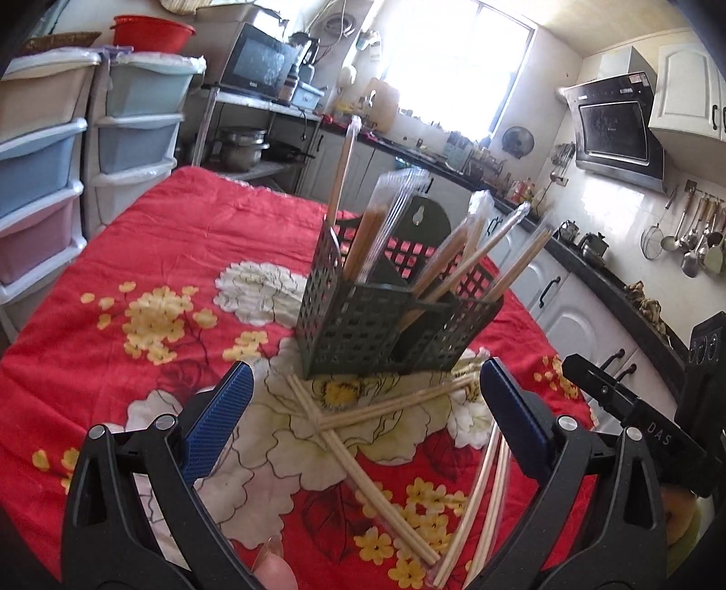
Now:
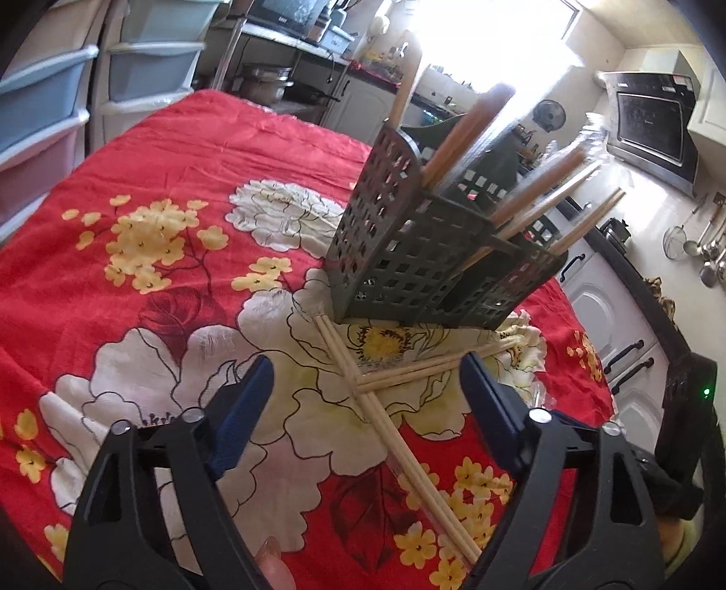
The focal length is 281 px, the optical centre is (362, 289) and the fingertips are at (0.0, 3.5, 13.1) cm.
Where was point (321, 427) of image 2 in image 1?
[294, 456]
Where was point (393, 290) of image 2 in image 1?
[345, 352]
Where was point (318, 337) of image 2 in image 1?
[289, 391]
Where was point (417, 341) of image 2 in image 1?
[370, 389]
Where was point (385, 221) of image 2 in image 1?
[325, 304]
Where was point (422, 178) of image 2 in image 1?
[343, 274]
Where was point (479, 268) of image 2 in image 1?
[416, 327]
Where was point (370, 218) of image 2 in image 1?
[318, 300]
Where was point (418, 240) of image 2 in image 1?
[354, 315]
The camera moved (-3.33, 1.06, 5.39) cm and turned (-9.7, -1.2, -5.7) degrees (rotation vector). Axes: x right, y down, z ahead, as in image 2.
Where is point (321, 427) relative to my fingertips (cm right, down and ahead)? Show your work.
Same point in image 1: (294, 456)
Lens distortion: too large to triangulate
Depth ≈ 13.0 cm
Right of the camera ≈ -2.1 cm
Down from the camera ≈ 7.1 cm
From the fingertips = (right, down, depth) − fingertips = (-2.1, 7.1, 13.0) − (0.0, 3.5, 13.1) = (-2.1, 3.6, -0.1) cm
Between the fingers? no
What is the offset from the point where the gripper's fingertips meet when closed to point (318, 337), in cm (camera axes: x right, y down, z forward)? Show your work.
Same point in image 1: (289, 391)
Lens distortion: too large to triangulate
Depth ≈ 16.7 cm
Right of the camera = (x − centre x) × depth / focal length = (318 − 362) × 16.7 / 281 = -2.6 cm
Down from the camera = (y − centre y) × depth / focal length = (337 − 289) × 16.7 / 281 = 2.9 cm
From the fingertips = (right, down, depth) − fingertips = (-2.6, 2.9, 16.7) − (0.0, 3.5, 13.1) = (-2.6, -0.6, 3.6) cm
Between the fingers? no
